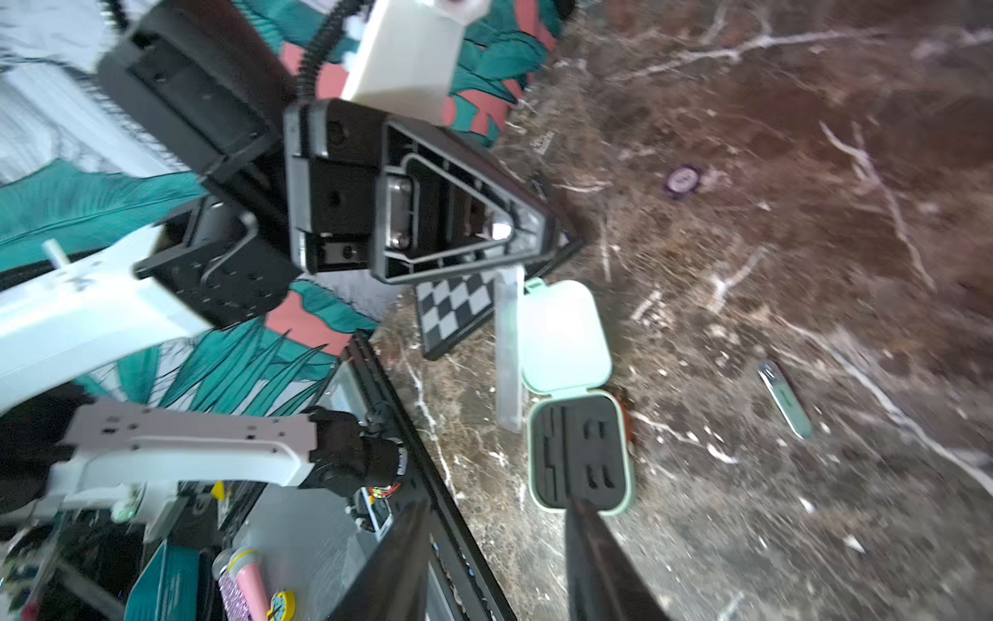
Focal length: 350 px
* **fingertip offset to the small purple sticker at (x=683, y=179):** right: 21.3 centimeters / up: 4.3 centimeters / forward: 35.6 centimeters
